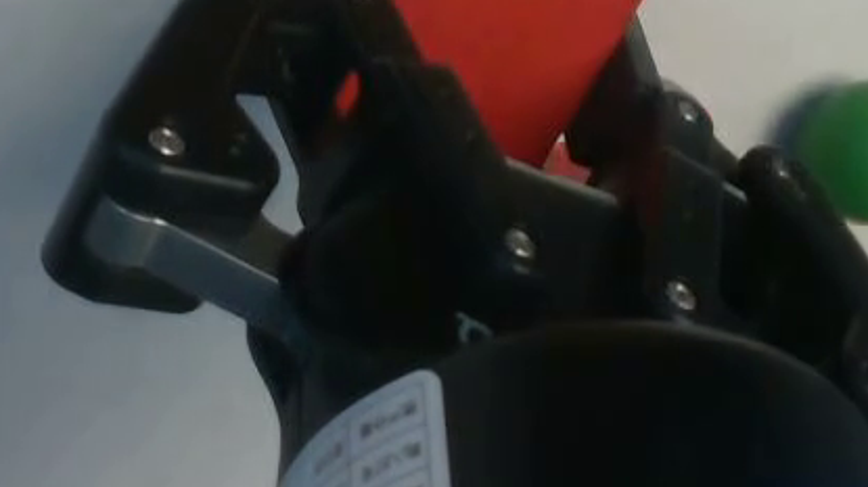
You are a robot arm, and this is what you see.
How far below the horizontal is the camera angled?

53°

